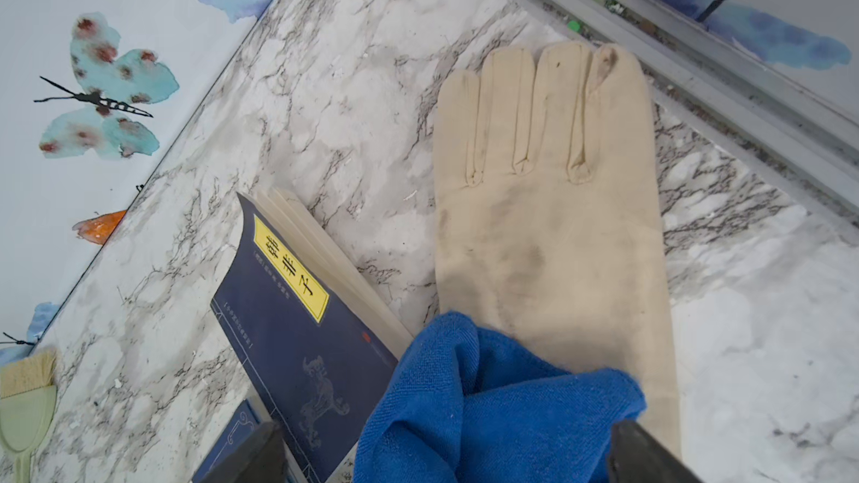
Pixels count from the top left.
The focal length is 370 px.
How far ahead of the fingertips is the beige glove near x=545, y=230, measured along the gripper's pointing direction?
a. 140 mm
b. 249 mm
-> a
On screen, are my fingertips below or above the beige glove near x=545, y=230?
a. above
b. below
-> b
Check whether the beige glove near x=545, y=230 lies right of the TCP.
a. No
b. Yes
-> b
